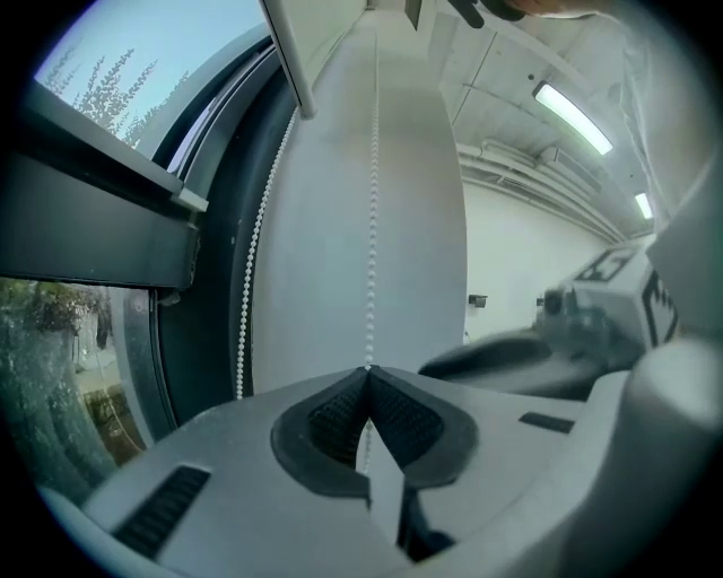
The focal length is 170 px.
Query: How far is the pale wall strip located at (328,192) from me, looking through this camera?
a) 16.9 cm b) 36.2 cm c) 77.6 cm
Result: a
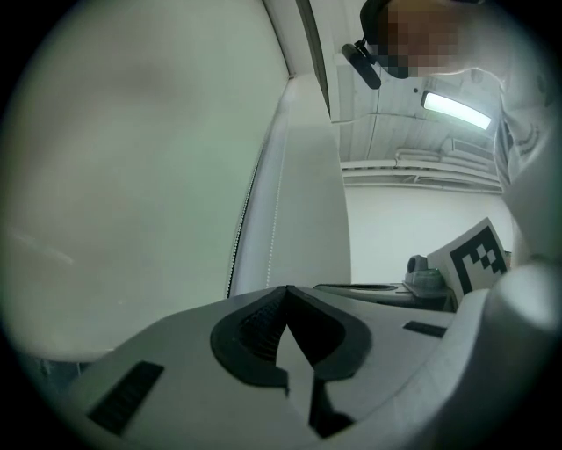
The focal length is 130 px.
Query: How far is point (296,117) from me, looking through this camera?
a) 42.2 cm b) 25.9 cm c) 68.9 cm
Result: a
